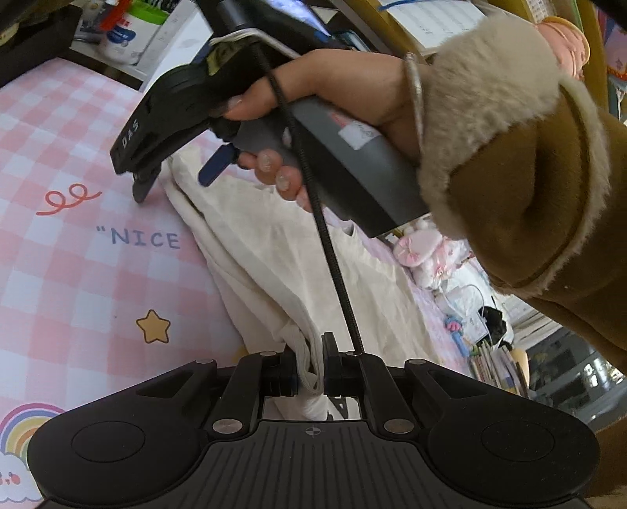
Q1. What's the depth of the spot at pixel 72,206 in this frame?
(A) 31.3 cm
(B) 15.7 cm
(C) 62.2 cm
A1. (B) 15.7 cm

Q2. Is the separation between the spot at pixel 98,273 and the camera under 9.9 cm?
(A) Yes
(B) No
A2. (B) No

Q3. Please compute the straight-line distance between the spot at pixel 184,310 and the spot at pixel 390,477.
(A) 10.0 cm
(B) 18.6 cm
A3. (B) 18.6 cm

Q4. I'm checking: the spot at pixel 139,365 further than 36 cm from the camera?
(A) No
(B) Yes
A4. (A) No

Q5. How long would a straight line from the spot at pixel 113,186 to the spot at pixel 366,184 be?
(A) 21.1 cm
(B) 31.6 cm
A5. (A) 21.1 cm

Q6. Determine the distance from the spot at pixel 72,206 to the spot at pixel 139,365.
(A) 22.4 cm
(B) 12.9 cm
A6. (B) 12.9 cm

